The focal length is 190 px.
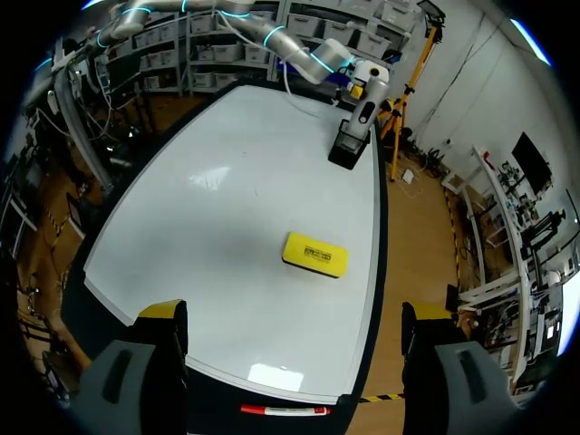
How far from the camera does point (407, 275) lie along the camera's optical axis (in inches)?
48.30

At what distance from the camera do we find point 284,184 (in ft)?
1.331

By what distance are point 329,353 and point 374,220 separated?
0.954 feet

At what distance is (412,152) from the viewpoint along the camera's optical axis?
80.32 inches

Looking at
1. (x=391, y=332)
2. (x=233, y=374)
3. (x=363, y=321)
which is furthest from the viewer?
(x=391, y=332)

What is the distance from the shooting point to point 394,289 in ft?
3.806

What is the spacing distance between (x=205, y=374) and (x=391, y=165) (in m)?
2.147

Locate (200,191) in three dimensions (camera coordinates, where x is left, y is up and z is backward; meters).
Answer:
(0.195, 0.062, -0.360)

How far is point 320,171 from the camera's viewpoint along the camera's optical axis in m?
0.446

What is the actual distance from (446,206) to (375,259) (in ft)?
7.130

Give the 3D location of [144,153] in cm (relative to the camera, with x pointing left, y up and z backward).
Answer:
(42.1, 19.1, -38.7)

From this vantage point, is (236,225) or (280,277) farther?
(236,225)

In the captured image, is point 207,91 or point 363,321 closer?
point 363,321

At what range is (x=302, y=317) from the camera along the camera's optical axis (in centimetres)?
27.8

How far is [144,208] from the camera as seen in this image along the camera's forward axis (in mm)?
315

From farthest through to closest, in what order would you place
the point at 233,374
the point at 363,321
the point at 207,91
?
the point at 207,91
the point at 363,321
the point at 233,374

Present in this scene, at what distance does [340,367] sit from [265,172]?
0.414 meters

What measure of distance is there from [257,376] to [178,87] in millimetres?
3144

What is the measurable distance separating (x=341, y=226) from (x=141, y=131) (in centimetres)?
207.9

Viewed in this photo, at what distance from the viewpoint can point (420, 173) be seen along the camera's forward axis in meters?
1.927

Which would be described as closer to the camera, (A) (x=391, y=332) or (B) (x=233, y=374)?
(B) (x=233, y=374)

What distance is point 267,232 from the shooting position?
0.343 m

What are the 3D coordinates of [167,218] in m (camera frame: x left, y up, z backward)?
(0.251, 0.005, -0.316)
